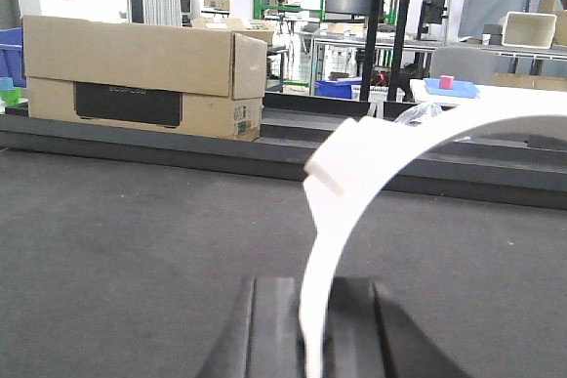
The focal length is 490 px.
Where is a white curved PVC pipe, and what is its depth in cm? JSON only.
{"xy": [367, 150], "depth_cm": 12.9}
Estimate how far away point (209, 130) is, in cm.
105.0
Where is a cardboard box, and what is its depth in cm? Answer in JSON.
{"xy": [138, 75], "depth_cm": 102.9}
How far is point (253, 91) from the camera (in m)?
1.129
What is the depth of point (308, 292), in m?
0.100
